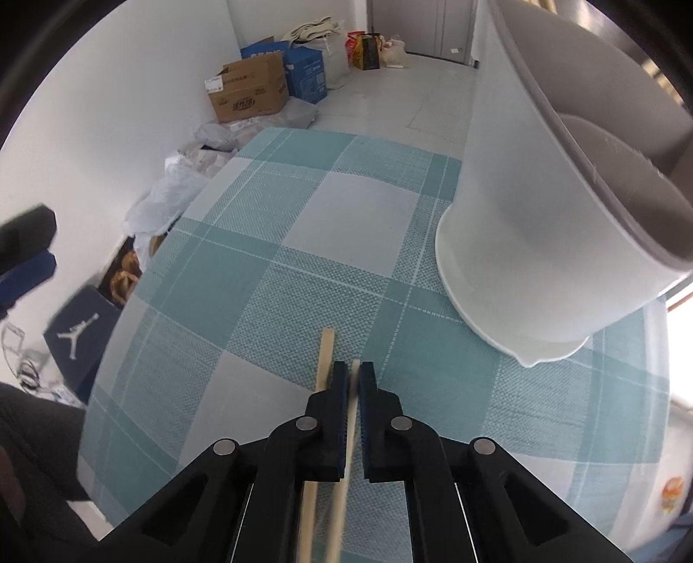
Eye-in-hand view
Where in the image can you see the teal checked tablecloth?

(269, 277)

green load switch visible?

No

